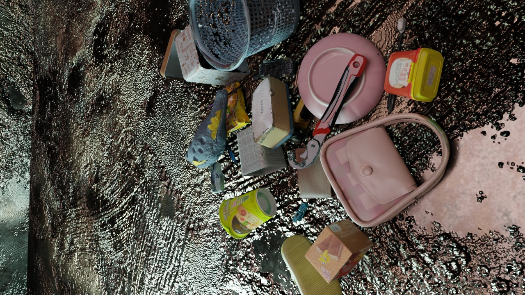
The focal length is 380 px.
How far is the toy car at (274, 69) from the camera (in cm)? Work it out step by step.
Endpoints: (259, 69), (294, 66)
Actual size ≈ 8.8 cm
Size in the image = √((294 - 259)² + (69 - 66)²) = 35 px
Depth = focal length · actual size / size in the image = 380 · 8.8 / 35 = 95.5 cm
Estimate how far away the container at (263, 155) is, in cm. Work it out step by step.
Endpoints: (238, 151), (283, 151)
Actual size ≈ 11.2 cm
Size in the image = 283 - 238 = 45 px
Depth = focal length · actual size / size in the image = 380 · 11.2 / 45 = 94.6 cm
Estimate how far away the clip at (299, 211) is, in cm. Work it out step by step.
Endpoints: (307, 202), (295, 222)
Actual size ≈ 5.5 cm
Size in the image = √((307 - 295)² + (222 - 202)²) = 23 px
Depth = focal length · actual size / size in the image = 380 · 5.5 / 23 = 90.9 cm
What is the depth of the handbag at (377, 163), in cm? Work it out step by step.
Endpoints: (334, 190), (447, 137)
Actual size ≈ 24.3 cm
Size in the image = √((447 - 334)² + (190 - 137)²) = 125 px
Depth = focal length · actual size / size in the image = 380 · 24.3 / 125 = 73.9 cm
